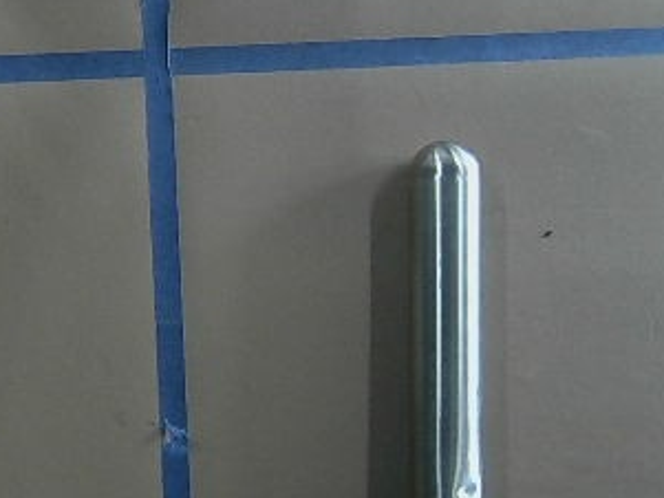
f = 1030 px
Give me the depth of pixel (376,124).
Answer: 36.6 centimetres
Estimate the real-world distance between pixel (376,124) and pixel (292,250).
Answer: 5.3 centimetres
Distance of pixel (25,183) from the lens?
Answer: 34.8 centimetres
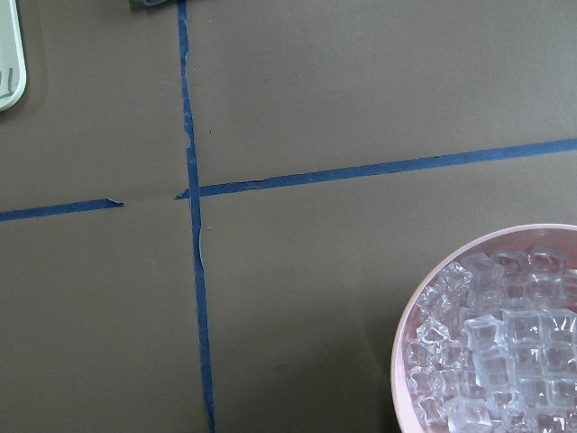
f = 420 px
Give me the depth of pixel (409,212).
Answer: 38.1 centimetres
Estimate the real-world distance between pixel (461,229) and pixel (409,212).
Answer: 4.7 centimetres
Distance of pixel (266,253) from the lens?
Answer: 39.6 centimetres
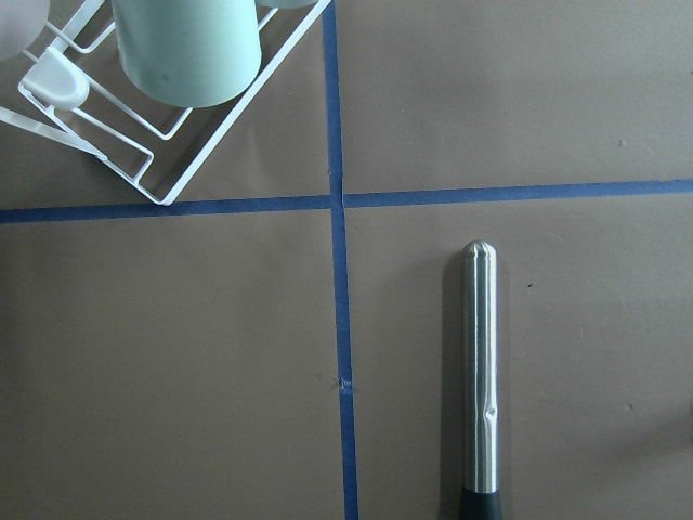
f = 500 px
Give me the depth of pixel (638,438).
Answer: 36.5 centimetres
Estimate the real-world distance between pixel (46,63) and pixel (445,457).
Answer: 33.6 centimetres
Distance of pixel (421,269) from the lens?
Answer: 36.1 centimetres
